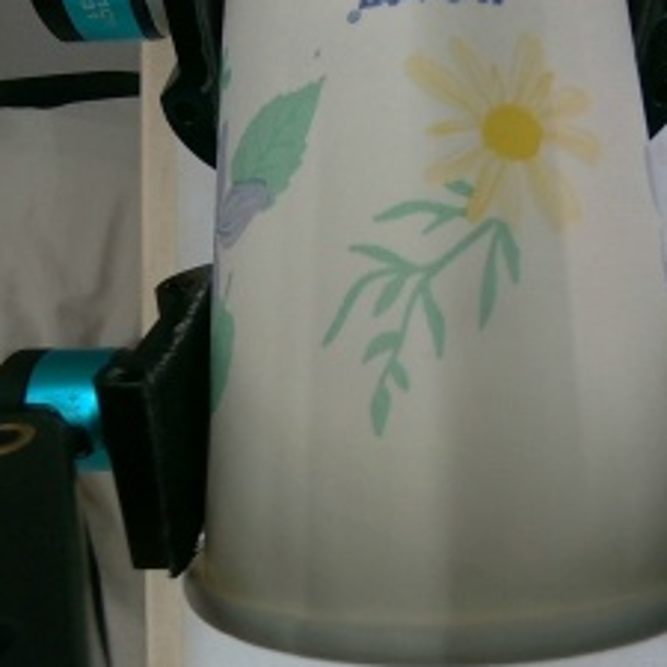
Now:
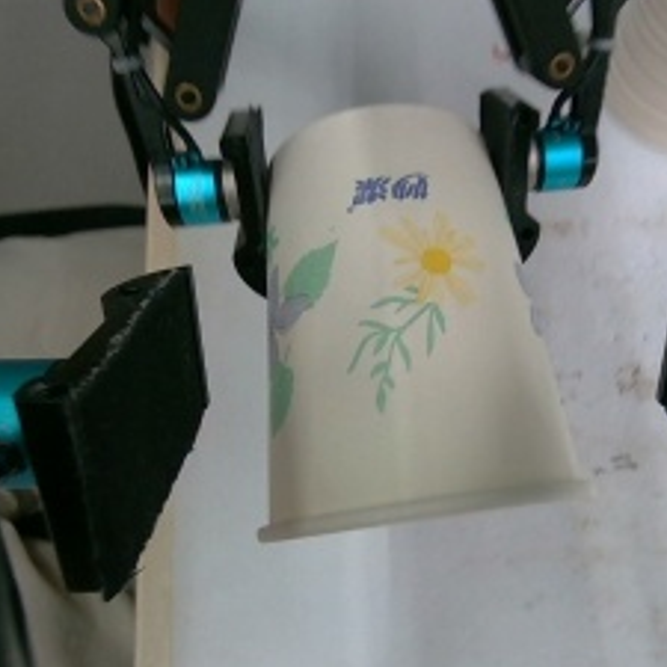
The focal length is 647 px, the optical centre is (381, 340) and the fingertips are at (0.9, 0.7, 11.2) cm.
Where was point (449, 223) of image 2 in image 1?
[542, 59]
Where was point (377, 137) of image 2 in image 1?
out of view
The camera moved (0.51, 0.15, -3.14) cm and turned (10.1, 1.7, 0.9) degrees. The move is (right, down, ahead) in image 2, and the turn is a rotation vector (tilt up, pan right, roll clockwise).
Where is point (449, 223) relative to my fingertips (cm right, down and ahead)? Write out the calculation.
In image 1: (542, 59)
Lens distortion: small
Corrected for the turn = (542, 59) rotated by (-10.1, -1.7, -0.9) degrees = (510, 185)
Parallax in x = 510 − 449 = 61 px
Pixels from centre = 510 − 381 = 129 px
Depth = (focal length × move right − pixels from centre × move ahead) ÷ parallax = (647 × 0.51 − 129 × (-3.14)) ÷ 61 = (329.97 − (-405.06)) ÷ 61 = 735.03 ÷ 61 = 12.0 cm
Right of the camera = (x − centre x) × depth ÷ focal length = (449 − 381) × 12.0 ÷ 647 = 1.3 cm
Down from the camera = (y − centre y) × depth ÷ focal length = (223 − 340) × 12.0 ÷ 647 = -2.2 cm
Offset = (right, down, depth) − fingertips = (1.3, -2.2, 12.0) − (0.9, 0.7, 11.2) = (0.4, -2.9, 0.8) cm
Between the fingers? no
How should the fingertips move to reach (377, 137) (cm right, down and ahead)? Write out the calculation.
In image 1: out of view, so can't triangulate
Depth ≈ 12.3 cm
Right of the camera = (x − centre x) × depth ÷ focal length = (377 − 381) × 12.3 ÷ 647 = -0.1 cm
Down from the camera = (y − centre y) × depth ÷ focal length = (137 − 340) × 12.3 ÷ 647 = -3.9 cm
Offset = (right, down, depth) − fingertips = (-0.1, -3.9, 12.3) − (0.9, 0.7, 11.2) = (-1.0, -4.6, 1.1) cm
Between the fingers? no
